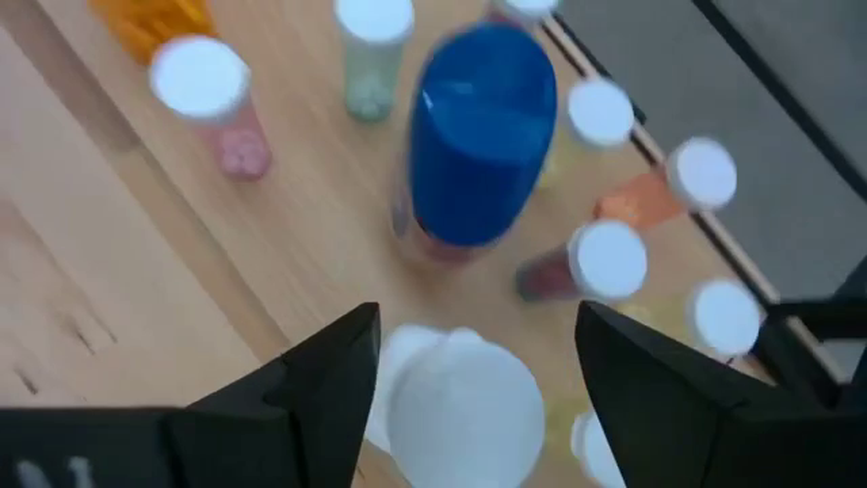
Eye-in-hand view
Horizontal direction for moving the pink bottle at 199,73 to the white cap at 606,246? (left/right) right
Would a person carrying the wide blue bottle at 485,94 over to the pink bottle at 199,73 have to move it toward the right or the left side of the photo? left
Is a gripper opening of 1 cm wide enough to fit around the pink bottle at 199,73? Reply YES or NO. NO.
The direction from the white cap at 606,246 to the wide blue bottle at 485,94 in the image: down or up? up
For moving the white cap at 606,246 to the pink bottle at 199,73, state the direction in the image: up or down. up
